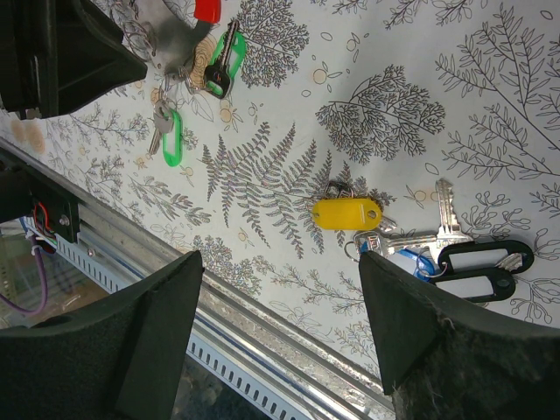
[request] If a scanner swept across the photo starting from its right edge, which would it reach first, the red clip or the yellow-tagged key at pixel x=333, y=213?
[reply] the yellow-tagged key
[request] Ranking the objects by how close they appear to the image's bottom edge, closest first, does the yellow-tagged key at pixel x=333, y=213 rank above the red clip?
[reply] yes
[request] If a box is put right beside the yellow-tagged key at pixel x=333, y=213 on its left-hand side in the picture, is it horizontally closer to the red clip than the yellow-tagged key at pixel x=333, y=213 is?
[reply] yes
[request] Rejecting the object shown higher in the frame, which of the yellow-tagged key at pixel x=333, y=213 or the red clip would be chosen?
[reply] the yellow-tagged key
